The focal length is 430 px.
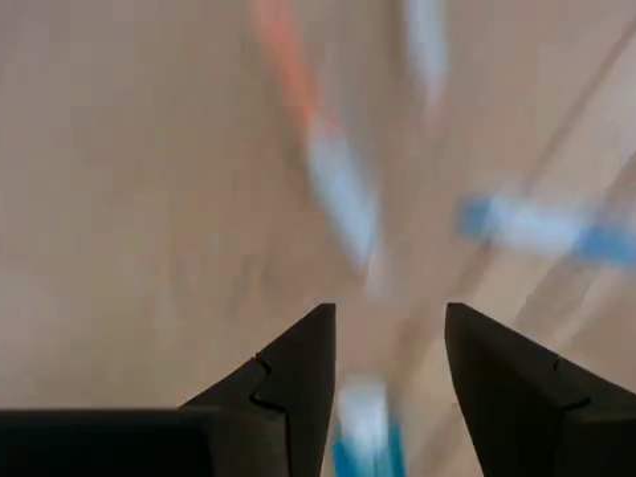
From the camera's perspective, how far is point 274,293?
0.18 m

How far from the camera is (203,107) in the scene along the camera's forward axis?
146 millimetres

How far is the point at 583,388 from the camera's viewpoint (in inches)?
2.38

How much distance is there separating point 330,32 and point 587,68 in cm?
11.3

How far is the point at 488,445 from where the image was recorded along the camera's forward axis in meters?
0.08

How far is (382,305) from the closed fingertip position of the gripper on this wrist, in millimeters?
88

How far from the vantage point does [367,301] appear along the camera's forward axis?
0.19m

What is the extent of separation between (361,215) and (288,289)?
0.04m

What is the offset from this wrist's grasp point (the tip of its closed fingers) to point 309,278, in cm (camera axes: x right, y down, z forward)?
(-2.1, -0.3, 7.2)

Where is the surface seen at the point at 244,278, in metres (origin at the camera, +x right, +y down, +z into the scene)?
(-0.029, 0.016, 0.174)

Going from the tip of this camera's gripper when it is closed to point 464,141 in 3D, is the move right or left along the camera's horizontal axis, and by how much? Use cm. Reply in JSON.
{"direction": "right", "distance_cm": 4.2}

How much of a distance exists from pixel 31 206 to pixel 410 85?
0.448 feet

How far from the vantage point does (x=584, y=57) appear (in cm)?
17.1

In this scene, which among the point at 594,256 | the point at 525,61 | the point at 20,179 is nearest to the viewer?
the point at 20,179

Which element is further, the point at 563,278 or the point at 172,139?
the point at 563,278

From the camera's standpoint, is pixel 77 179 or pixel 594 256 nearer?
pixel 77 179

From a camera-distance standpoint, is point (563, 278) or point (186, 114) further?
point (563, 278)

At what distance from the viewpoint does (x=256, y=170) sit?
0.518ft

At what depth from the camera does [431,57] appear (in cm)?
15.6

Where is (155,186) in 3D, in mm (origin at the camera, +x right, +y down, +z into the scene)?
(-56, -18, 152)

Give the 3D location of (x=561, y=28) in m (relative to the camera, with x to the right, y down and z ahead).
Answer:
(0.097, -0.084, 0.163)

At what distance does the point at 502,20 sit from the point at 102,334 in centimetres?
19.3

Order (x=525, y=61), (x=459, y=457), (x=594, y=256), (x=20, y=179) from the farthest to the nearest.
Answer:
(x=459, y=457), (x=594, y=256), (x=525, y=61), (x=20, y=179)

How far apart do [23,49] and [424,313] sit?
0.18 meters

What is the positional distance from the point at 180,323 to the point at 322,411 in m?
0.10

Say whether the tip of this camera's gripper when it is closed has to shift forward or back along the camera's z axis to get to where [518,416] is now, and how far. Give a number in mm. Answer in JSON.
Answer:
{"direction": "back", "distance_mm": 41}

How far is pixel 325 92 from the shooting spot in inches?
6.02
